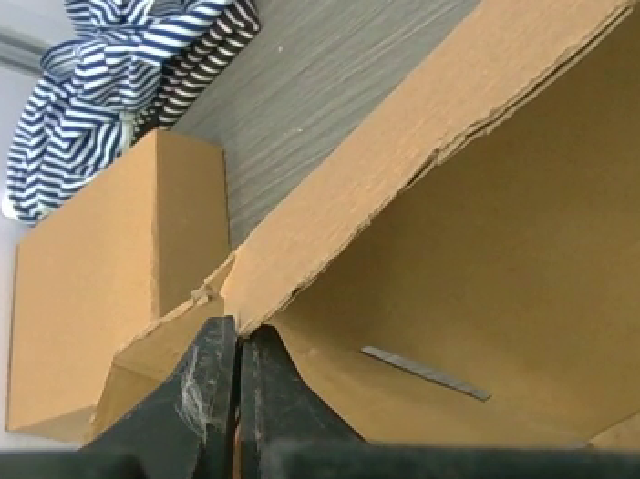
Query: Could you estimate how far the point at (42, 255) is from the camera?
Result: approximately 60.8 centimeters
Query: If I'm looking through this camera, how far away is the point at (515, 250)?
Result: approximately 18.7 centimeters
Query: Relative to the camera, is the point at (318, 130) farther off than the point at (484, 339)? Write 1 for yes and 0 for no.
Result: 1
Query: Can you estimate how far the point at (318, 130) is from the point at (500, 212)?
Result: approximately 29.8 centimeters
